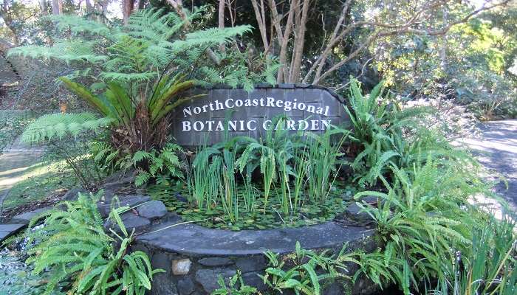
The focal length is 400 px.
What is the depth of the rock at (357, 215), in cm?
300.8
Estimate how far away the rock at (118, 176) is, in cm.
401.2
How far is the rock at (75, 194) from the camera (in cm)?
410.2
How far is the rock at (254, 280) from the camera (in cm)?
242.4
